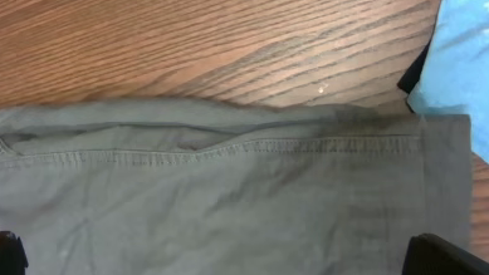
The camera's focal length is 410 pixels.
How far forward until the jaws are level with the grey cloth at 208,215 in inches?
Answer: 7.4 inches
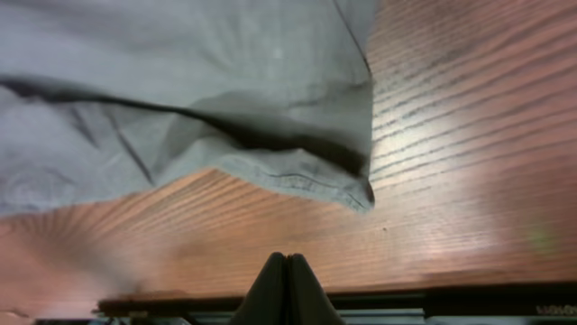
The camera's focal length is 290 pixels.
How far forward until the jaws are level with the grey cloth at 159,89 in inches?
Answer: 4.4 inches
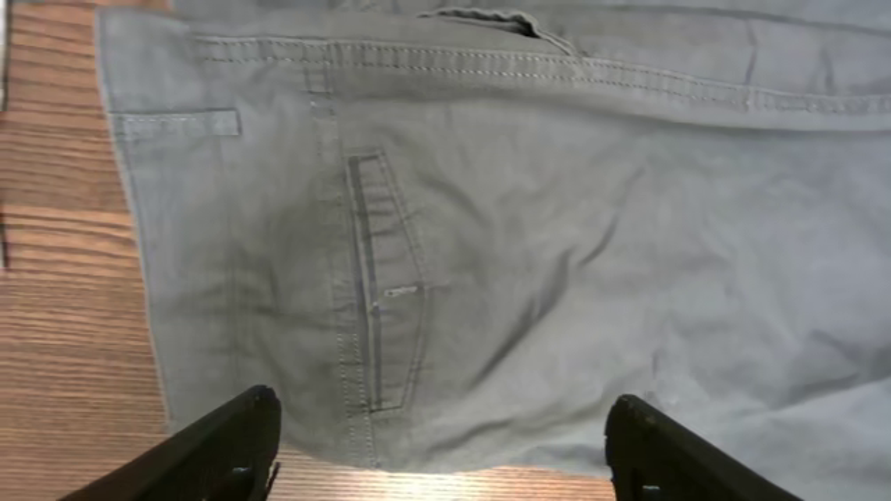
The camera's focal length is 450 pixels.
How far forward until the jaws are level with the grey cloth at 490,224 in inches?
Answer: 6.2 inches
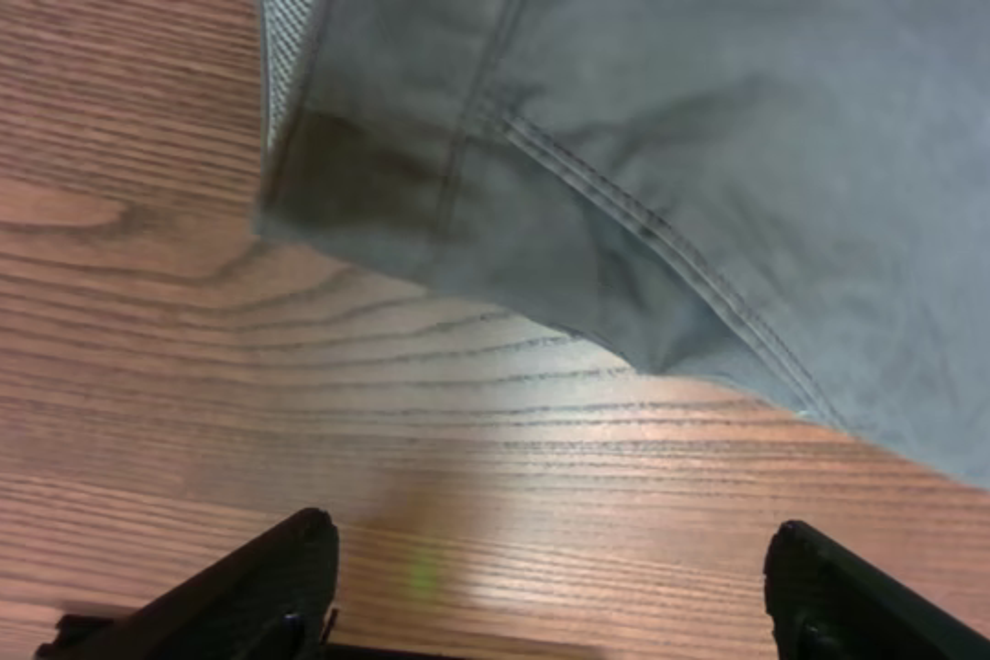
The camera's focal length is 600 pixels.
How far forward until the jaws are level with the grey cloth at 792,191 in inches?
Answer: 3.8 inches
